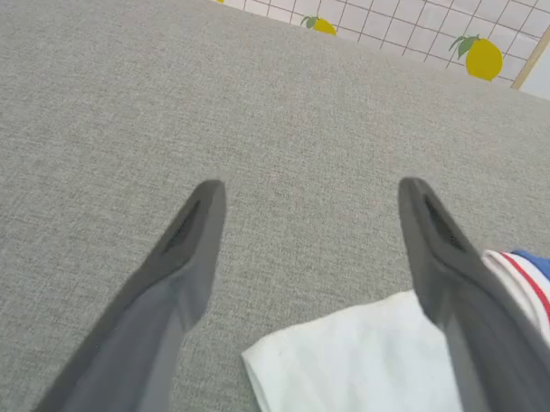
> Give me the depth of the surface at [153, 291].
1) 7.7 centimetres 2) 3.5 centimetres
1) 7.7 centimetres
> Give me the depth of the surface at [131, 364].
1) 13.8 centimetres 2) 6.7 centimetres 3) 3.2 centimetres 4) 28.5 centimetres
2) 6.7 centimetres
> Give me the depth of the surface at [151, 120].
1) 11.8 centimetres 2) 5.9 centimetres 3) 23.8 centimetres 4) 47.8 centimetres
3) 23.8 centimetres
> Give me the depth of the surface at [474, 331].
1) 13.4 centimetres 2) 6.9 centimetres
2) 6.9 centimetres
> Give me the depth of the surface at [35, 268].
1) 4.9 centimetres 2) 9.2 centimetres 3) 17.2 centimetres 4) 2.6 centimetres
3) 17.2 centimetres
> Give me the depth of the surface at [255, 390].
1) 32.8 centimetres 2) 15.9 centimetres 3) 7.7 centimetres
2) 15.9 centimetres
